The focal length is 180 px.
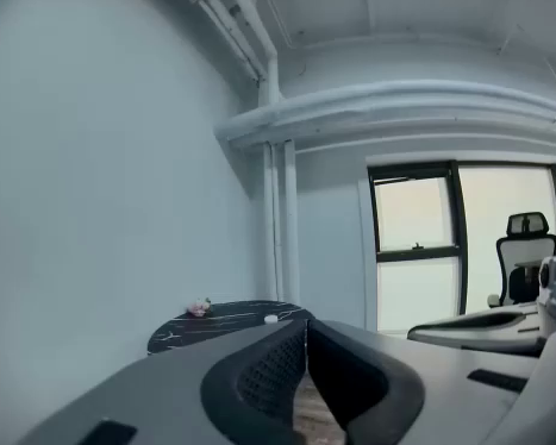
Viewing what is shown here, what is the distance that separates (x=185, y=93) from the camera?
115.1cm

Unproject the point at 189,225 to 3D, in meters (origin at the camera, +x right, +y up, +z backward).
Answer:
(-0.601, -0.016, -1.195)

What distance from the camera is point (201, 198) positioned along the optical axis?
1.32 metres

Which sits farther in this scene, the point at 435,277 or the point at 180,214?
the point at 435,277

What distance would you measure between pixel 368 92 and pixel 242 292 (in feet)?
6.30

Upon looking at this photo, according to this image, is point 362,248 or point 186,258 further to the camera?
point 362,248

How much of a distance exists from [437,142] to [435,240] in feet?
3.37

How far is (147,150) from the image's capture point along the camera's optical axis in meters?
0.92

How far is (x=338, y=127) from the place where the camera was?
53.81 inches

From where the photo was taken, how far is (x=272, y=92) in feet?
4.31

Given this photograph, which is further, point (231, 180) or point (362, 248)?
point (231, 180)

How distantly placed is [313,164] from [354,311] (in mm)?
1474

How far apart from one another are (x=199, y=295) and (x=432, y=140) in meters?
2.40

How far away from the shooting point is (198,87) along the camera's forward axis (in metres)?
1.27

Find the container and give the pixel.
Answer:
(272, 318)

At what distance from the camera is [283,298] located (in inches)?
60.18

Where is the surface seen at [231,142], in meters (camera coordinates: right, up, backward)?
(-0.454, 0.767, -1.664)

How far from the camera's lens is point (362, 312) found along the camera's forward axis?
1.44 m
